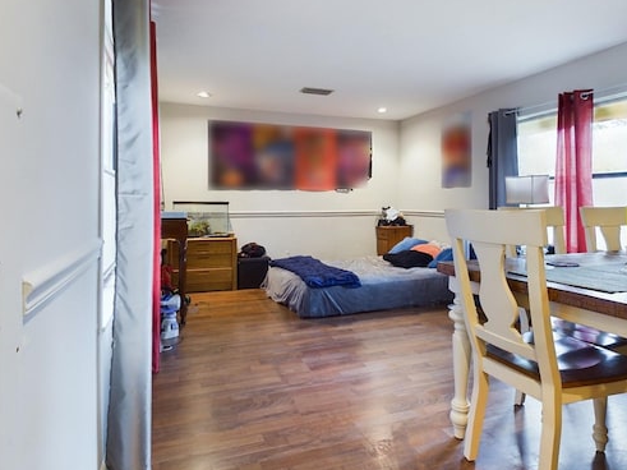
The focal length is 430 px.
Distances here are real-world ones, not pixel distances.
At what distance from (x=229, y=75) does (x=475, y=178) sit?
115 inches

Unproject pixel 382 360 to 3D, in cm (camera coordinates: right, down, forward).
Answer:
(45, 81, 282)

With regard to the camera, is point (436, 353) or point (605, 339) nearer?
point (605, 339)

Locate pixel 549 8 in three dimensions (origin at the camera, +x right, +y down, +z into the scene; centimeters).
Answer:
(150, -144, 255)

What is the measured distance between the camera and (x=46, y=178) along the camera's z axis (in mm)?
915

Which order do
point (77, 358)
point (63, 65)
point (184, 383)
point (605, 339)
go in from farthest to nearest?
point (184, 383) > point (605, 339) > point (77, 358) > point (63, 65)

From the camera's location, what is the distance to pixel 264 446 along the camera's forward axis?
1.90 m

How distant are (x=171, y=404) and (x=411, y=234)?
4.47 meters

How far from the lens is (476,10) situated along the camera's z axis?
2615 millimetres

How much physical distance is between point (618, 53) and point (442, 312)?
8.52ft

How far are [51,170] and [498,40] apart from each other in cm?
319

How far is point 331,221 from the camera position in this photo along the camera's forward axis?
242 inches

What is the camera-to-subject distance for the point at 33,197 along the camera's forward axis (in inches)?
32.7

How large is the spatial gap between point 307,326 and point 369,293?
709mm

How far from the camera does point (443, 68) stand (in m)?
3.80

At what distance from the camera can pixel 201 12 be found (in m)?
2.78

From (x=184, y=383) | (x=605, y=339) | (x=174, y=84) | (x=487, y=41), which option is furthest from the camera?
(x=174, y=84)

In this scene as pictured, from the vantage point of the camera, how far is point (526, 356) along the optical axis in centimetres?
141

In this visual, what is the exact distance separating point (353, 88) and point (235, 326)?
8.96ft

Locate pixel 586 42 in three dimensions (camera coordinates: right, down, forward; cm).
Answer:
(210, -148, 309)

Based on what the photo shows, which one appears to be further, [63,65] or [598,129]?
[598,129]

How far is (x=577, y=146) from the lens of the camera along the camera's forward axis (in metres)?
3.47

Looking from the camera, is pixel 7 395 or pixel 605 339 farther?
pixel 605 339
